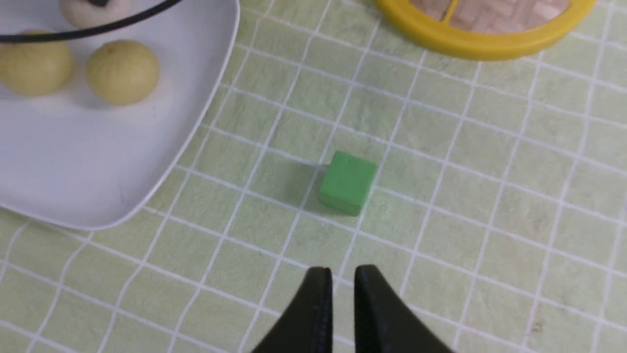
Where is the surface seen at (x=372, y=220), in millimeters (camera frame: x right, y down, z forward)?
(40, 28, 355)

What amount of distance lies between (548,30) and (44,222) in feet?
1.467

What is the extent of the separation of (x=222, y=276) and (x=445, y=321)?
0.562 feet

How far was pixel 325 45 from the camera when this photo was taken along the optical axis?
1.305 ft

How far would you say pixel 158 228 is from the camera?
355 millimetres

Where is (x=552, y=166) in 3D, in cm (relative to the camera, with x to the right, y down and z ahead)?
(18.7, -1.5, 36.4)

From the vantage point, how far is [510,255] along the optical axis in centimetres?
34.5

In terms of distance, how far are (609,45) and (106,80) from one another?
0.429 meters

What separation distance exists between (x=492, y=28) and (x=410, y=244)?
0.199 meters

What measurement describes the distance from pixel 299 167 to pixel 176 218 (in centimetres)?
10.7

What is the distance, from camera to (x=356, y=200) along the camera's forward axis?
0.323 meters

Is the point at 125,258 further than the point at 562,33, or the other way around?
the point at 562,33

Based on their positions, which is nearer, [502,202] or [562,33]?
[502,202]

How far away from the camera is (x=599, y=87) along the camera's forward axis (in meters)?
0.387

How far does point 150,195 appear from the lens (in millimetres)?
339

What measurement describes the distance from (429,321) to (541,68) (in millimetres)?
241

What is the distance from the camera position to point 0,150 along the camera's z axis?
1.200 feet

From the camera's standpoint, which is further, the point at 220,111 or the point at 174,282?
the point at 220,111

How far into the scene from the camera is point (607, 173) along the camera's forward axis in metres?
0.361

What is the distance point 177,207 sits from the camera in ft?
1.180

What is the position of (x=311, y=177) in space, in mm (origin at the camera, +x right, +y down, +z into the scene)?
(-10, -6, 365)
